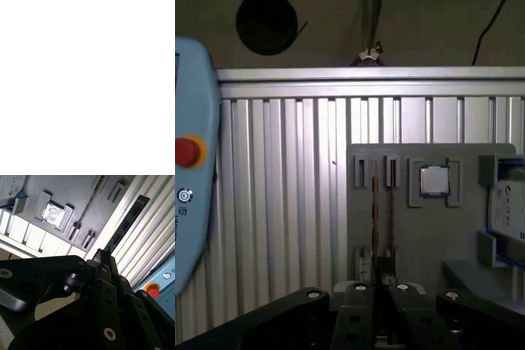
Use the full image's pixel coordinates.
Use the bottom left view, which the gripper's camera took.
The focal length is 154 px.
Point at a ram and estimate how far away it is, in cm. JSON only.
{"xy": [132, 215], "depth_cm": 14.7}
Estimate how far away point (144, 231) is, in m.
0.339
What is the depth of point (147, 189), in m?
0.298
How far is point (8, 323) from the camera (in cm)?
6.2
